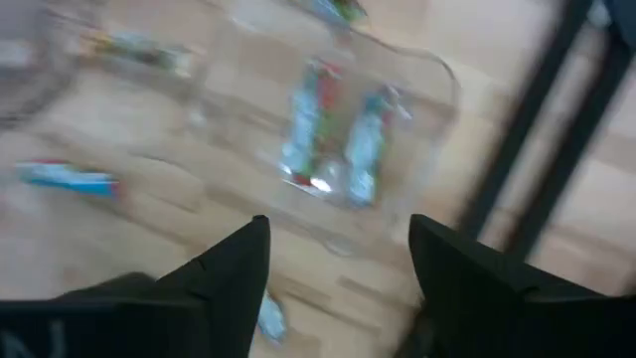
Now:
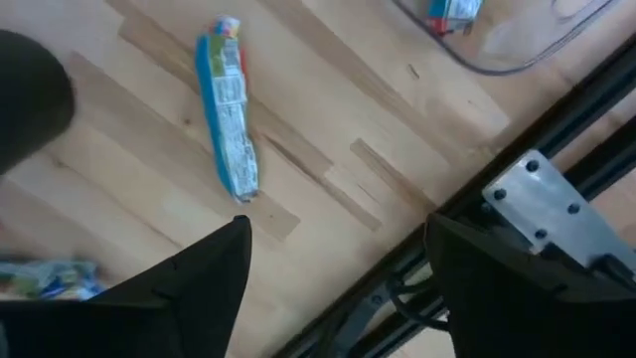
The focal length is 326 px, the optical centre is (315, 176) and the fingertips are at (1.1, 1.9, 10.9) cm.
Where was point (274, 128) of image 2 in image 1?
[292, 286]
